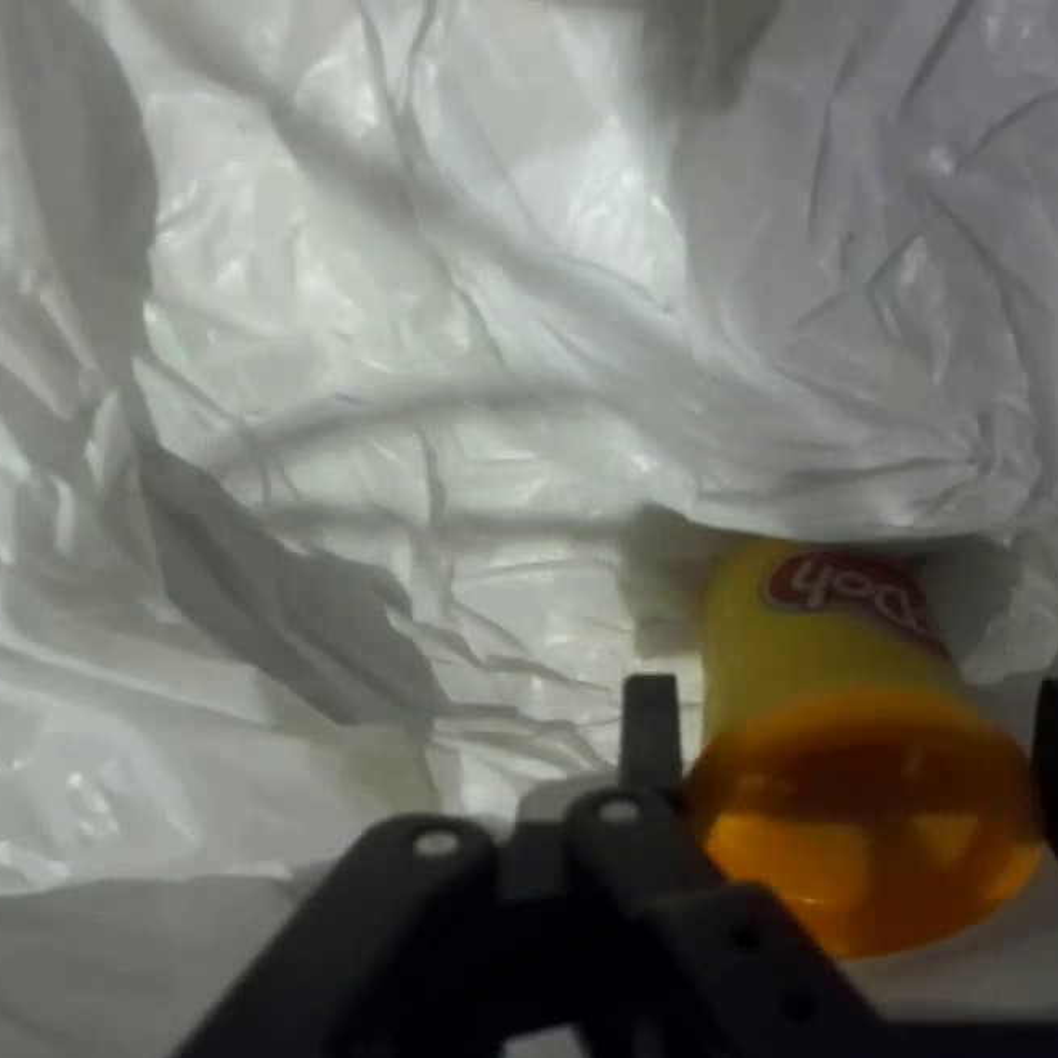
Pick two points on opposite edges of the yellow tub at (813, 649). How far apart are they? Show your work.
Real size ≈ 6.9 cm
Edges: (716, 563), (949, 936)
Apparent size = √((949 - 716)² + (936 - 563)²) = 440 px
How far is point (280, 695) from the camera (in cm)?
17.7
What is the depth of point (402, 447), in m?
0.190
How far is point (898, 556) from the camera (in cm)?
19.2
